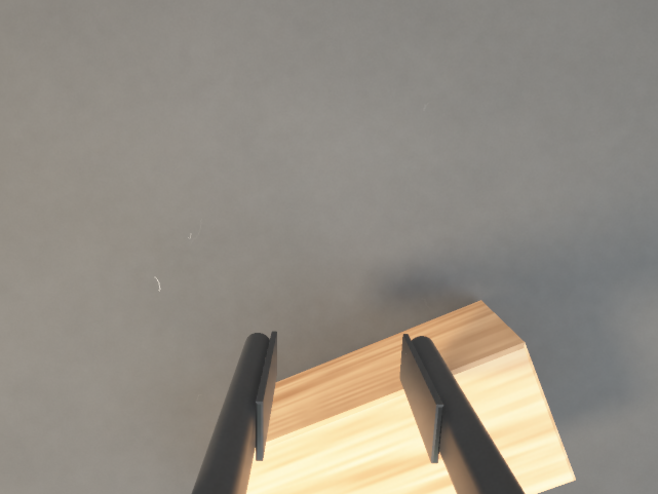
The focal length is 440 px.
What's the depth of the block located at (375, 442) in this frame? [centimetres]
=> 15.1 cm
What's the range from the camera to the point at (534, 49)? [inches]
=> 6.6 in
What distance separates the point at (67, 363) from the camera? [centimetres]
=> 19.3 cm
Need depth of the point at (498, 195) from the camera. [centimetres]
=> 17.8 cm
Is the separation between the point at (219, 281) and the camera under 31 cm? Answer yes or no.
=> yes
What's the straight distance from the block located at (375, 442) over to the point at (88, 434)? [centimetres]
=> 13.7 cm
